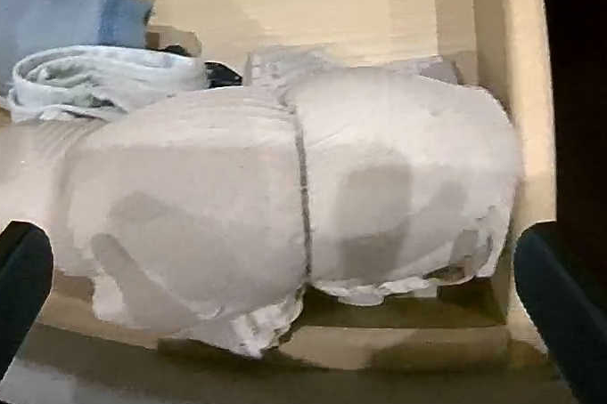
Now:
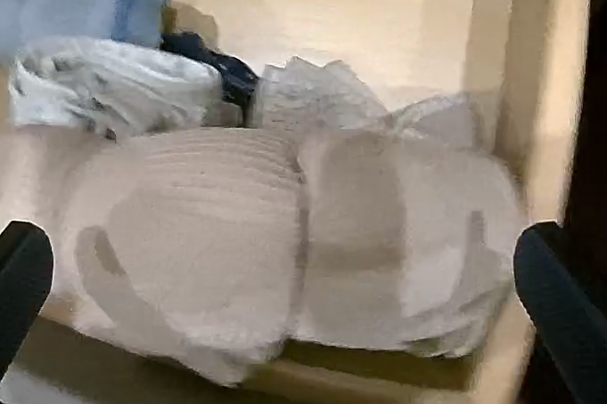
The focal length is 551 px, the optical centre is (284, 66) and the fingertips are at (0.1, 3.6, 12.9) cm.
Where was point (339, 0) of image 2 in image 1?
out of view
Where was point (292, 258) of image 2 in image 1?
[293, 218]
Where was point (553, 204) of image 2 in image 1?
[542, 147]
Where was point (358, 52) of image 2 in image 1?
[337, 40]
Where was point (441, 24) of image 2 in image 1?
out of view
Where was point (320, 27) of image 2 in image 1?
[297, 23]
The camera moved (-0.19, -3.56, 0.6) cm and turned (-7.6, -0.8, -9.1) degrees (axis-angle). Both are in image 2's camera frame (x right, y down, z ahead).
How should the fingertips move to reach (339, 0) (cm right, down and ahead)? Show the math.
In image 1: out of view, so can't triangulate
Depth by eye ≈ 26.3 cm
Right of the camera = (x − centre x) × depth / focal length = (339 − 284) × 26.3 / 551 = 2.6 cm
Down from the camera = (y − centre y) × depth / focal length = (0 − 66) × 26.3 / 551 = -3.2 cm
Offset = (right, down, depth) − fingertips = (2.6, -3.2, 26.3) − (0.1, 3.6, 12.9) = (2.5, -6.8, 13.4) cm
Would closing now pinch that exact spot? no
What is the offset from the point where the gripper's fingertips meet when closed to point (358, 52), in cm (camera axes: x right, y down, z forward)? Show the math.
In image 1: (337, 40)
Lens distortion: small
Corrected for the turn = (337, 40) rotated by (7.6, 0.8, 9.1) degrees = (355, -24)
Shift in y = -24 − 52 = -76 px
Pixels from centre = -24 − 66 = -90 px
Depth = (focal length × move down − pixels from centre × move ahead) / shift = (551 × (-3.56) − (-90) × 0.6) / (-76) = (-1961.56 − (-54)) / (-76) = -1907.56 / (-76) = 25.1 cm
Right of the camera = (x − centre x) × depth / focal length = (358 − 284) × 25.1 / 551 = 3.4 cm
Down from the camera = (y − centre y) × depth / focal length = (52 − 66) × 25.1 / 551 = -0.6 cm
Offset = (right, down, depth) − fingertips = (3.4, -0.6, 25.1) − (0.1, 3.6, 12.9) = (3.3, -4.2, 12.2) cm
Would closing now pinch that exact spot? no
